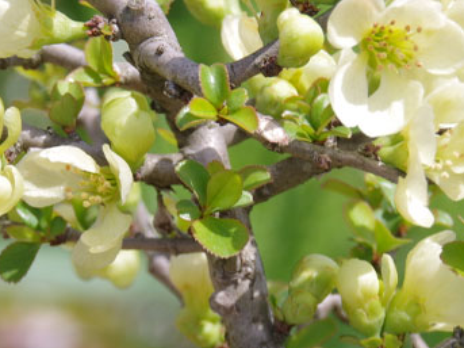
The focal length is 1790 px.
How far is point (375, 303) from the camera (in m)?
0.391
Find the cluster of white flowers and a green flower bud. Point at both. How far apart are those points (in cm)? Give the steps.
Cluster of white flowers: pixel (367, 37), depth ≈ 36.1 cm
Green flower bud: pixel (127, 125), depth ≈ 37.8 cm
Offset in the image plane ≈ 5.2 cm
Depth offset = 37.8 − 36.1 = 1.7 cm
Distance = √(offset in the image plane² + depth offset²) = √(5.2² + 1.7²) = 5.5 cm
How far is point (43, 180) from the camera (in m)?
0.384
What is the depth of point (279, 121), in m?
0.378
